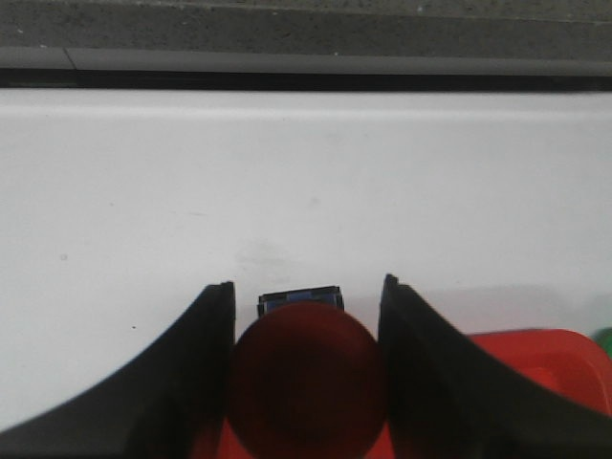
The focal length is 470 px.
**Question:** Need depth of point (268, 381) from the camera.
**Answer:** 10.5 cm.

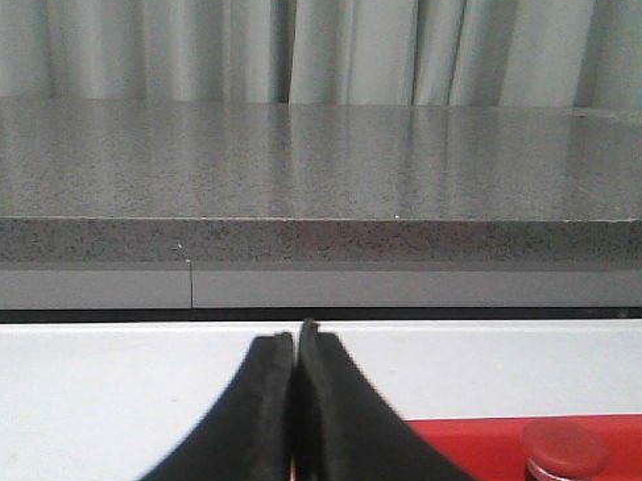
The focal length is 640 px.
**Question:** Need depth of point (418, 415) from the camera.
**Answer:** 46.1 cm.

